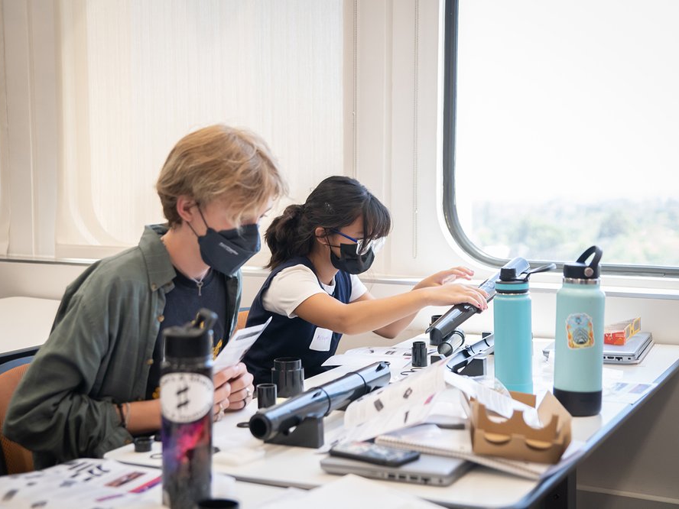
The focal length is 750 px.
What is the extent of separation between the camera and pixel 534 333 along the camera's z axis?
2.67 metres

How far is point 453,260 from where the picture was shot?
9.65ft

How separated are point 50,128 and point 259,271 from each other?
135 cm

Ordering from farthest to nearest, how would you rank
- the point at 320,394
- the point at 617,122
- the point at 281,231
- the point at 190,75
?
1. the point at 190,75
2. the point at 617,122
3. the point at 281,231
4. the point at 320,394

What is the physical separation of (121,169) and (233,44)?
0.83m

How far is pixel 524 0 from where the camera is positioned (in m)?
2.88

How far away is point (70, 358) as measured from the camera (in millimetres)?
1466

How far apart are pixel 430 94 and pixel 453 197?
41 centimetres

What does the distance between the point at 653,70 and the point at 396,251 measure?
116cm

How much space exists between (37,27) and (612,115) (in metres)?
2.68

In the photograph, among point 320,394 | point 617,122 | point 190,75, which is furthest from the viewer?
point 190,75

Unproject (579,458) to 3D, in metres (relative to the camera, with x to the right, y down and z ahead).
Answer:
(0.39, 0.33, 1.21)

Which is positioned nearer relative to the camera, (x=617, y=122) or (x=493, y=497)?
(x=493, y=497)

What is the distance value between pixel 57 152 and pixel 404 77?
181cm

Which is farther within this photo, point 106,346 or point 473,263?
point 473,263

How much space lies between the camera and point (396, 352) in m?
2.32

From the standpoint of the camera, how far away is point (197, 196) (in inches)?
61.9

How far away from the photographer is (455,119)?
295cm

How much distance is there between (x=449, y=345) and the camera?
6.97 feet

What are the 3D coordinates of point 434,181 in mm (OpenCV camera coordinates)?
(373, -286, 2928)

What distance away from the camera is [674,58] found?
105 inches

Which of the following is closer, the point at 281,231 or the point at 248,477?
the point at 248,477

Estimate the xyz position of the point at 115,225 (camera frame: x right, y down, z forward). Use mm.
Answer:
(-1082, -142, 3604)
